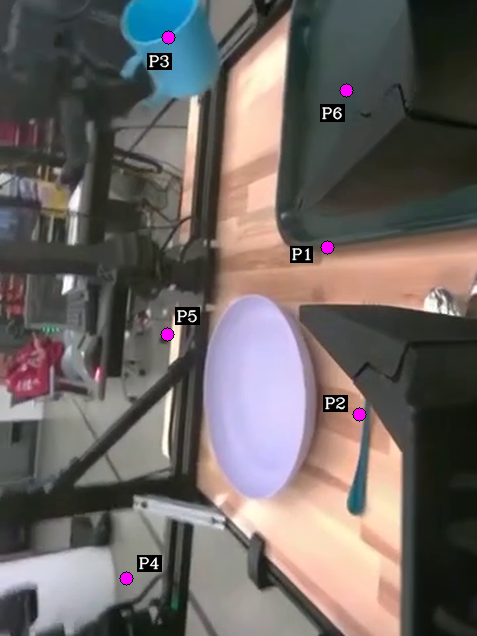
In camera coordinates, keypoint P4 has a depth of 364 cm.
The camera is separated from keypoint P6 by 46 cm.
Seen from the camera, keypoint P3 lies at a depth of 39 cm.
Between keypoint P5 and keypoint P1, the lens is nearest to keypoint P1.
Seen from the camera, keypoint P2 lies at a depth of 42 cm.
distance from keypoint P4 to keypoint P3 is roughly 415 cm
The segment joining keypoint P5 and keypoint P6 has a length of 268 cm.
